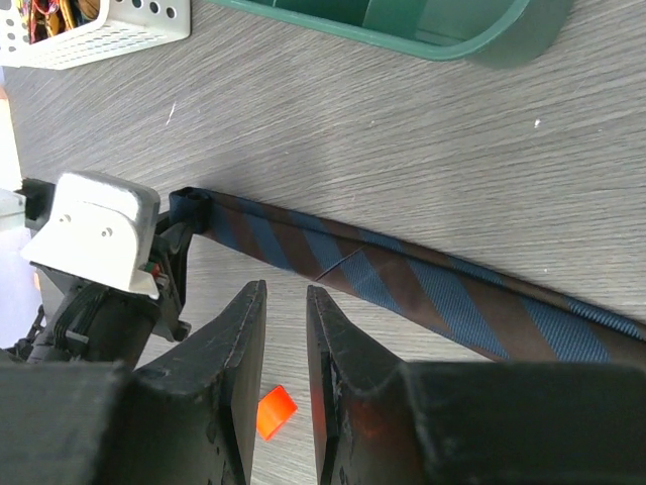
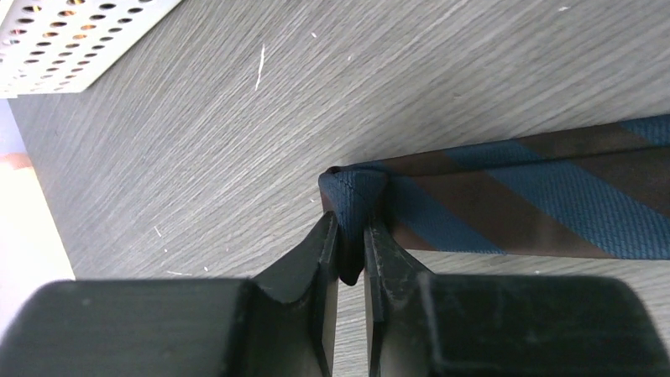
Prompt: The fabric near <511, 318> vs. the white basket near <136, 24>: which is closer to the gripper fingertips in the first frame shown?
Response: fabric

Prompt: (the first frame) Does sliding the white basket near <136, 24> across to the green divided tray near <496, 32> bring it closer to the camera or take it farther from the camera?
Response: closer

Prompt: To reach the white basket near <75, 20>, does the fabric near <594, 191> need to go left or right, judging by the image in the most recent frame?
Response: left

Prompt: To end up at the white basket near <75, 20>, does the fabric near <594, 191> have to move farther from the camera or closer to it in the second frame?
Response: farther

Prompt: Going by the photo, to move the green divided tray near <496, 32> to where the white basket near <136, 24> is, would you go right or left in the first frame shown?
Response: left

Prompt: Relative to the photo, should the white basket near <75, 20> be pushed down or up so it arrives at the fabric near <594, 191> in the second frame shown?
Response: down

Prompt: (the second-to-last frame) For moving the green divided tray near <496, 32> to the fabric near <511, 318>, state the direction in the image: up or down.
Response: down

